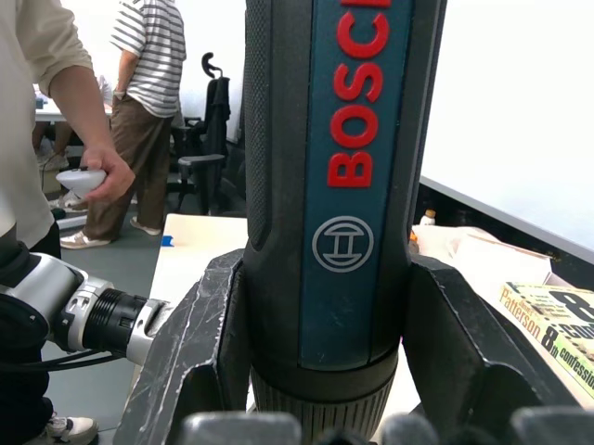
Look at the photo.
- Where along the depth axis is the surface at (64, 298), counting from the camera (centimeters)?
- about 31.8cm
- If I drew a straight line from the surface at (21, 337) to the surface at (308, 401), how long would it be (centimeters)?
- about 31.9cm
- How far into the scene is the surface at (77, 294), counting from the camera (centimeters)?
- about 32.5cm
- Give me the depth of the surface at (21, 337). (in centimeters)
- about 29.6cm
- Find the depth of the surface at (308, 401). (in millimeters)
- about 82mm
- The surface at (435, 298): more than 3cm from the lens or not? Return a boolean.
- true
